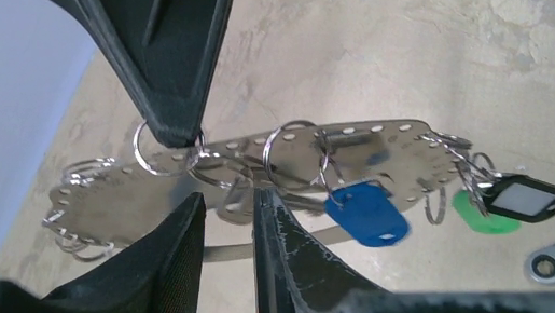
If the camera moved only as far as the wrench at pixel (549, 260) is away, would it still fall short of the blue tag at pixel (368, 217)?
No

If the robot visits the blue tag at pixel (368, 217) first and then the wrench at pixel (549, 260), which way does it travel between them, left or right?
Right

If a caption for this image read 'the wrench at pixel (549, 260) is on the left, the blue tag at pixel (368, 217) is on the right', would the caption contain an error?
Yes

